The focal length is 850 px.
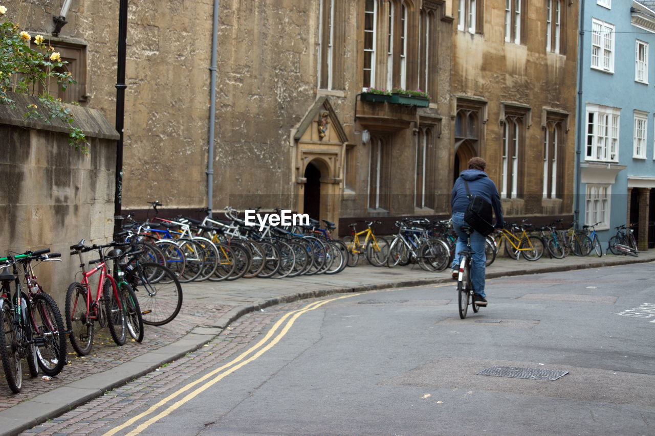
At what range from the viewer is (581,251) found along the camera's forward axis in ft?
103

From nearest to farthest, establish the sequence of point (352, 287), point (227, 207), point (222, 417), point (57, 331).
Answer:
1. point (222, 417)
2. point (57, 331)
3. point (352, 287)
4. point (227, 207)

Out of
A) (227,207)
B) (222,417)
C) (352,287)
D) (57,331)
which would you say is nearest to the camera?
(222,417)

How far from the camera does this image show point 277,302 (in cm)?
1466

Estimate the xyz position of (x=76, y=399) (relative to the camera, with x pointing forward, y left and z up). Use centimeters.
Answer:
(713, 211, -152)

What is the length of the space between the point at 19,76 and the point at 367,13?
14767 mm

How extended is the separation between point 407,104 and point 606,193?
56.8 ft

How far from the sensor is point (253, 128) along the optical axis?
21.8 metres

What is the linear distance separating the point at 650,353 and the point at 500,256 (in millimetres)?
20056

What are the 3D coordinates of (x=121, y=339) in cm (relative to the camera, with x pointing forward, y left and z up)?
(976, 236, -140)

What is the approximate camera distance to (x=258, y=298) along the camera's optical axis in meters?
14.5

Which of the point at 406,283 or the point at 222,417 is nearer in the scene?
the point at 222,417

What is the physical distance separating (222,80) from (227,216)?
3.47 metres

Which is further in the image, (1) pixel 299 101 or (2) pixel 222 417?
(1) pixel 299 101

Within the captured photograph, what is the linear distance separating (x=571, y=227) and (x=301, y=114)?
17.2m

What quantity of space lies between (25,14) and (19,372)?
37.3ft

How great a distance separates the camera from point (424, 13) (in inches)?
1073

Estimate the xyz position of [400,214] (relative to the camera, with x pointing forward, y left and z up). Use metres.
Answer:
(26.72, -2.29, 0.10)

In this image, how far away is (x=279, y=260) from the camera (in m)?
18.0

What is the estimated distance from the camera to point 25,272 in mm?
7840

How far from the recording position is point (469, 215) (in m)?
11.2

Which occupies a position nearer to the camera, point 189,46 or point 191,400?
point 191,400

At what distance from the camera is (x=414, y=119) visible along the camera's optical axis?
25859 millimetres
